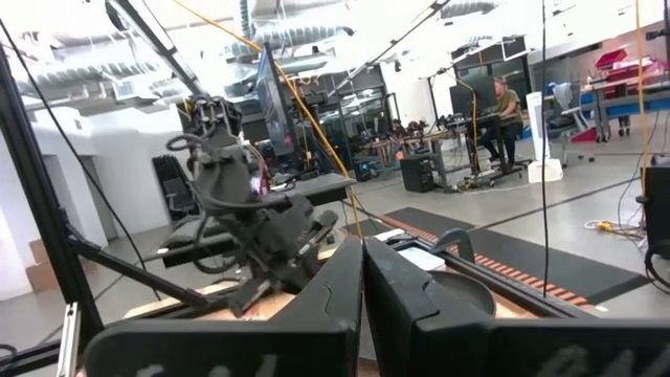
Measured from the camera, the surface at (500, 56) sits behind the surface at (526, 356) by 5.00 m.
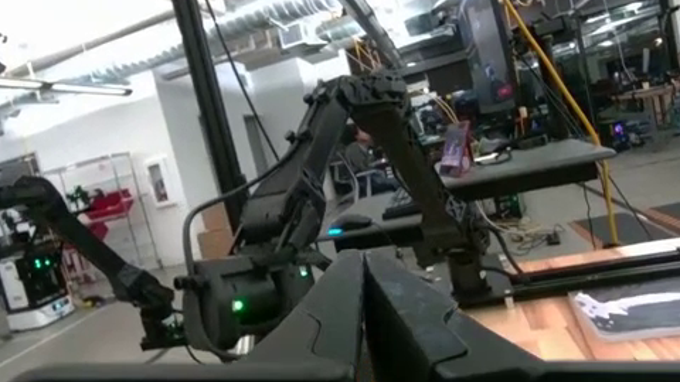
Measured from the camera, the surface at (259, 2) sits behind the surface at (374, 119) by 3.57 m.
